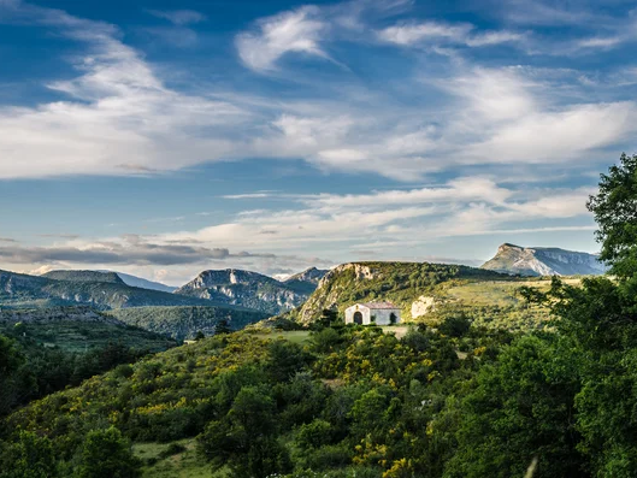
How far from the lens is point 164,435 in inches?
1245

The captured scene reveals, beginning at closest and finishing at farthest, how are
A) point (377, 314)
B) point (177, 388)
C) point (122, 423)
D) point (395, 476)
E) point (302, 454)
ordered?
1. point (395, 476)
2. point (302, 454)
3. point (122, 423)
4. point (177, 388)
5. point (377, 314)

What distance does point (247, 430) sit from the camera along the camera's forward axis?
22.0 metres

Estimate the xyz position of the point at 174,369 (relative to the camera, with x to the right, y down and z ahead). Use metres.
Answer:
(-13.55, 12.20, 46.82)

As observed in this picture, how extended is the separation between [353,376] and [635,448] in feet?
85.8

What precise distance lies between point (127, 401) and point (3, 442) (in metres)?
9.58

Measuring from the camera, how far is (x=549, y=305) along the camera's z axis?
15345mm

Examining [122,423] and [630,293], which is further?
[122,423]

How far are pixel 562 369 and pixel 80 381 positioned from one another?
53539mm

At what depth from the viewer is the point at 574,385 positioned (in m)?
17.3

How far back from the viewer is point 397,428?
25748mm

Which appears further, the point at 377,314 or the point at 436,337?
the point at 377,314

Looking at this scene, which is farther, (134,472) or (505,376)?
(134,472)

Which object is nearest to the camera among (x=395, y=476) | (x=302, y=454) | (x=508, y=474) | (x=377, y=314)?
(x=508, y=474)

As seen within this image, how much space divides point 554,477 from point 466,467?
10.6 feet

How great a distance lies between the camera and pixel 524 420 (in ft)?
56.6

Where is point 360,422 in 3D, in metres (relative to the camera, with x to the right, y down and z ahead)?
(2.30, 10.06, 27.70)

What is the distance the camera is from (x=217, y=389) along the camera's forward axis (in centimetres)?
3402

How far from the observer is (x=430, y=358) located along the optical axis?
1516 inches

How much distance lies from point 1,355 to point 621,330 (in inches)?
1325

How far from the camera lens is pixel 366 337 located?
154 feet

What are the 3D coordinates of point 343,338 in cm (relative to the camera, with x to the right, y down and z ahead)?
(242, 963, 4848)

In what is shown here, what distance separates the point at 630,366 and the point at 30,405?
50.2 m
